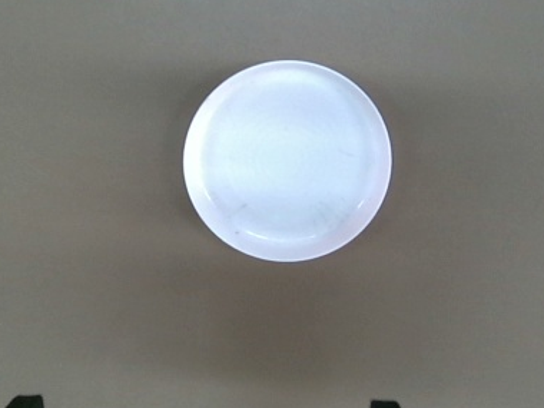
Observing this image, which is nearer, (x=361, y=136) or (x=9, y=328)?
(x=361, y=136)

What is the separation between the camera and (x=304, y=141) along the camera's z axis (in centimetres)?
50.0

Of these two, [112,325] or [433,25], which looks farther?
[112,325]

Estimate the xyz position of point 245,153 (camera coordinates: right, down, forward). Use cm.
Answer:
(-2.4, -4.5, 50.5)

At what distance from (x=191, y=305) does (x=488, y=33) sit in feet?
1.227

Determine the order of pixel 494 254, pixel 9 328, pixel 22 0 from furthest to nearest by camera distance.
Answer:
1. pixel 9 328
2. pixel 494 254
3. pixel 22 0

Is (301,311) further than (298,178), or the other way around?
(301,311)

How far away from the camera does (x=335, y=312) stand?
0.563 m

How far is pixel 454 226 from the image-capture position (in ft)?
1.742

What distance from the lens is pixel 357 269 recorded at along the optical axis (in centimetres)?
54.7

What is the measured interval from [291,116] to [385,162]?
94 mm

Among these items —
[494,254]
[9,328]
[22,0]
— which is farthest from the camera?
[9,328]

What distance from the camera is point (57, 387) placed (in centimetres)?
60.0

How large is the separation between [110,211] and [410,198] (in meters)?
0.285

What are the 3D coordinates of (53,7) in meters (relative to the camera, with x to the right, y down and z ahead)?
(-0.189, -0.170, 0.472)

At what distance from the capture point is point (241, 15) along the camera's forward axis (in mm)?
472

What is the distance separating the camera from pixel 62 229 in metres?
0.539

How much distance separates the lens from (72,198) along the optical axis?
1.735 ft

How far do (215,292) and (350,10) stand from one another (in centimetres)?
29.4

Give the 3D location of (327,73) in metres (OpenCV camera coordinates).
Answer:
(0.046, -0.111, 0.475)

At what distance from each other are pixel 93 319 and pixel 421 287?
0.337 metres

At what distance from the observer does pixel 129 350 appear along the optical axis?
1.911 feet
